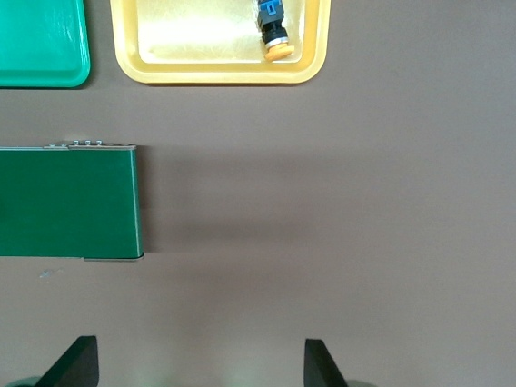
1. How far am I from the yellow tray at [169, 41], measured at the fingertips? No need to be exact. Tell me briefly.
Looks like 420 mm.
